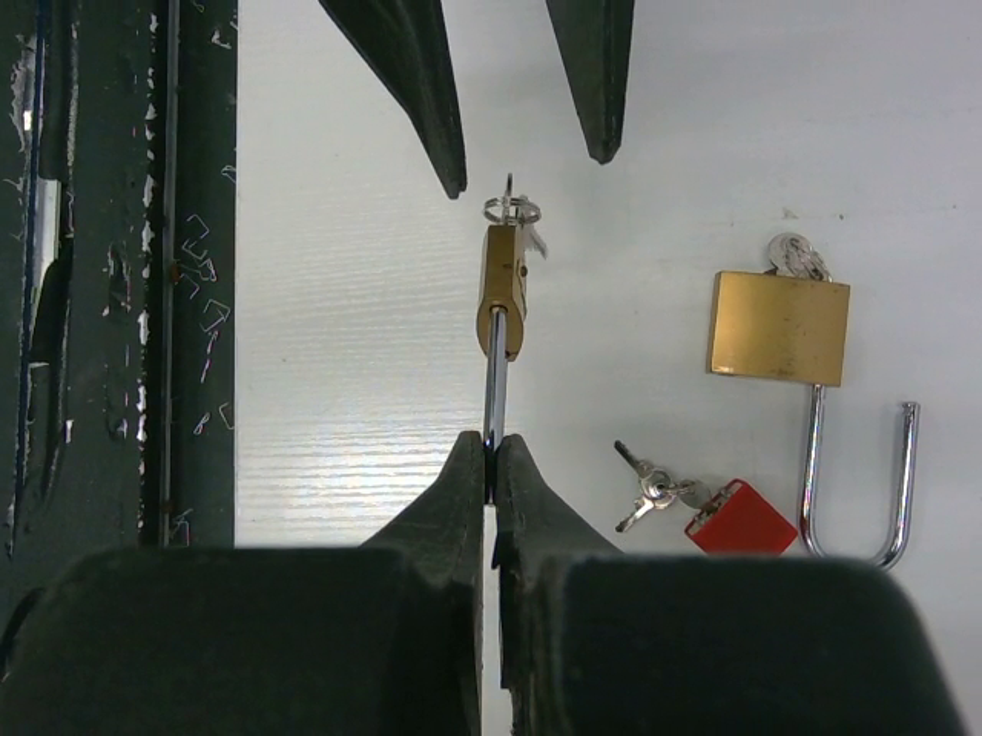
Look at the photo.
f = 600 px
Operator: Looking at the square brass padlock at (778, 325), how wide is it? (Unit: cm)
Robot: 5.7
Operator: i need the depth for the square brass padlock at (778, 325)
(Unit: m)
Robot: 0.255
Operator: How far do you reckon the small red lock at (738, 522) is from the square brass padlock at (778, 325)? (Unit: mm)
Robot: 85
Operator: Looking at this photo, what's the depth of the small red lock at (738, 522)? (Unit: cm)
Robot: 24.6
